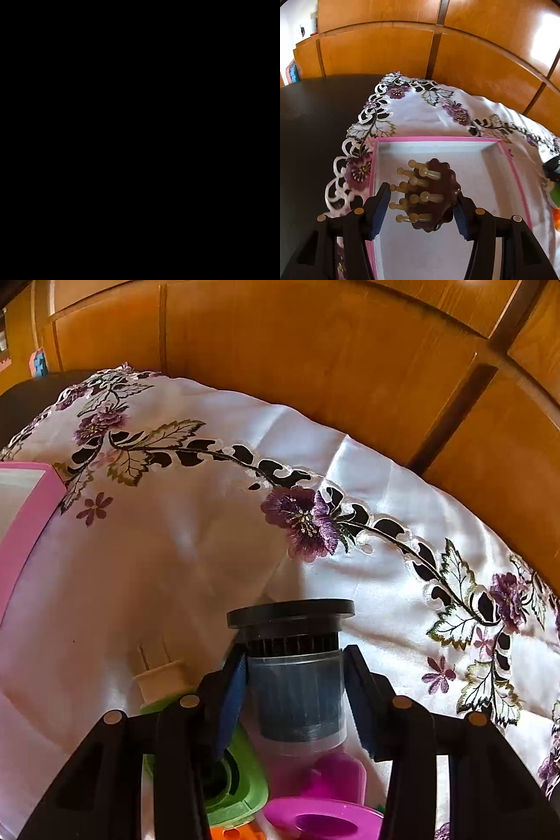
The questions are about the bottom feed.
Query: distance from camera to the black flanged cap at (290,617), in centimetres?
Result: around 9.5 cm
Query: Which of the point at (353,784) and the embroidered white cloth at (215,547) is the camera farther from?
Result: the embroidered white cloth at (215,547)
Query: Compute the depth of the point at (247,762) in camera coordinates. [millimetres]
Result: around 79 mm
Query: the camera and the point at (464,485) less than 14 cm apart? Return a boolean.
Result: false
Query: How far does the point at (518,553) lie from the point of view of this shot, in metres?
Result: around 0.261 m
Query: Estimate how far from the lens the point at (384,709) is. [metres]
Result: around 0.070 m
